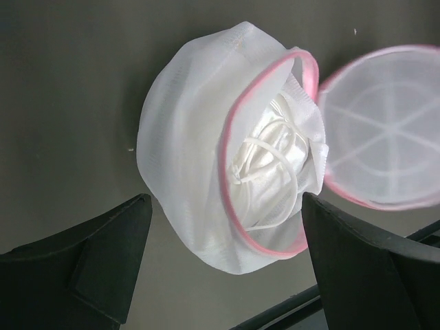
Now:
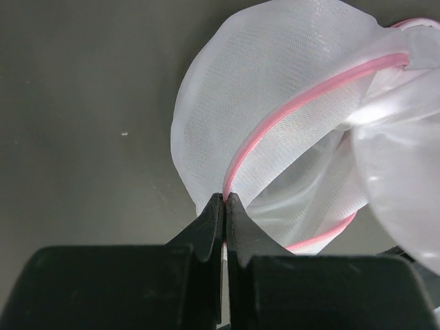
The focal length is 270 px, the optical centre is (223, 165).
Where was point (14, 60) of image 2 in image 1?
[45, 87]
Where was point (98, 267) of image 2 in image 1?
on the gripper
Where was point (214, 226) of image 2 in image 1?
on the gripper
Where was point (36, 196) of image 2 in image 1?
[50, 204]
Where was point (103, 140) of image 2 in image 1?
[112, 155]
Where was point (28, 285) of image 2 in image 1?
on the gripper
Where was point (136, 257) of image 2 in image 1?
on the gripper
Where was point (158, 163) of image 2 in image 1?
hidden
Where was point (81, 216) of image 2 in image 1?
hidden
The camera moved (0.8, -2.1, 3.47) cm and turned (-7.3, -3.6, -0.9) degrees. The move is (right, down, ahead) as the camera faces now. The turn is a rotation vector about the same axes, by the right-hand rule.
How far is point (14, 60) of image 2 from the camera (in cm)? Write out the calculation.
Same point in image 1: (45, 87)
Lens distortion: small
Without the rotation = (45, 87) rotated by (7.3, 3.6, 0.9) degrees = (62, 49)
Disparity in x = 62 − 14 = 48 px
Pixels from centre = 62 − 223 = -161 px
Depth = (focal length × move right − pixels from centre × move ahead) / disparity = (270 × 0.8 − (-161) × 3.47) / 48 = (216 − (-558.67)) / 48 = 774.67 / 48 = 16.1 cm
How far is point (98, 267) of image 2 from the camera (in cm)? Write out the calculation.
Same point in image 1: it moves with the camera, so can't triangulate
Depth by eye ≈ 3.3 cm
